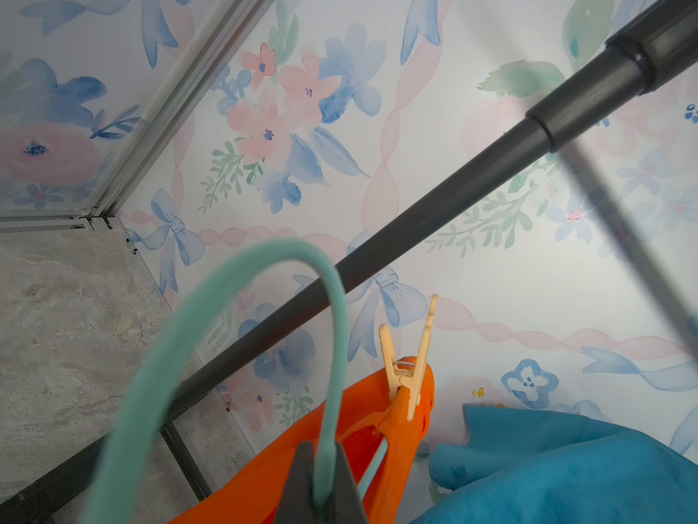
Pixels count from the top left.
Figure out whether the cream plastic clothespin seen at (417, 381) or the spot at (105, 399) is nearer the camera.
the cream plastic clothespin seen at (417, 381)
What is the distance between the camera and the spot at (280, 34)?
45.6 centimetres
Depth ordering question: the spot at (114, 148) in front of the spot at (537, 78) relative to the camera? True or false?
false
How far into the scene is the spot at (666, 248), counting from the camera?
38.4 centimetres
In this picture, how far from the camera is the spot at (556, 245)?
41.1 centimetres
Is the camera more than 30 centimetres away from the spot at (395, 31)? True or false?
true
The spot at (556, 245) is how far from the cream plastic clothespin seen at (417, 381)?
30.5 centimetres
Give an estimate of the distance between the spot at (280, 34) and the spot at (666, 248).
53.5 centimetres
